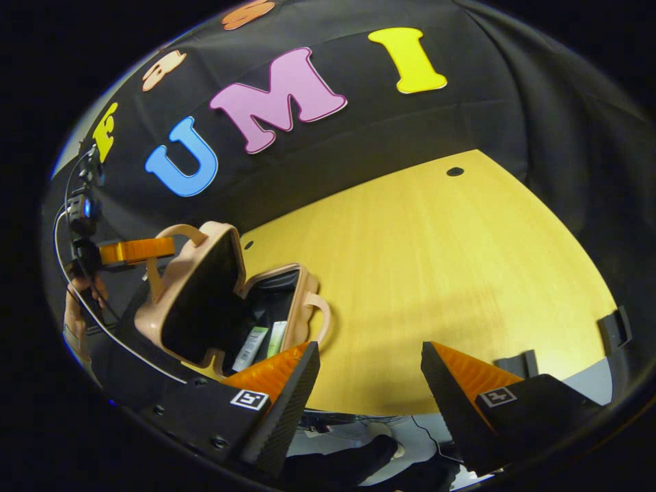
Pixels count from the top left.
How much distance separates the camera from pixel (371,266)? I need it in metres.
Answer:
I'd say 0.449 metres.
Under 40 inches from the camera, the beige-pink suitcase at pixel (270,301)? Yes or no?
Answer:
yes
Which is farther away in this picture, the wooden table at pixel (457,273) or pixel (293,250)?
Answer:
I think pixel (293,250).
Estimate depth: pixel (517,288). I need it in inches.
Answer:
9.2 inches or so.
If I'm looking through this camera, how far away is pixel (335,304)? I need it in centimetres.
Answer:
Maybe 42.4 centimetres.
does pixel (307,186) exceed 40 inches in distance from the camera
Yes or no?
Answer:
no
